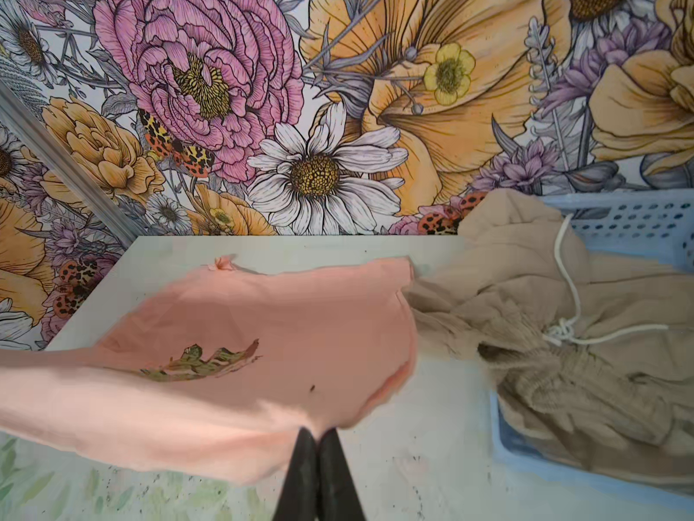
The distance from the blue basket @ 652,226 to the beige garment @ 584,361 is 22.9 cm.
The camera sees the blue basket @ 652,226 at a depth of 44.0 cm.
The distance from the camera to pixel 388,127 is 45.8 cm.
Pixel 36,164 lies at roughly 61.7 cm from the camera.
From the lens, the beige garment @ 584,361 is about 34.2 cm away.
Along the camera's viewing axis, pixel 174,306 is 58.3 cm out.
The range from the camera to pixel 411,479 is 33.2 cm.
The Euclidean distance from pixel 388,127 to pixel 467,18 measures 14.2 cm.
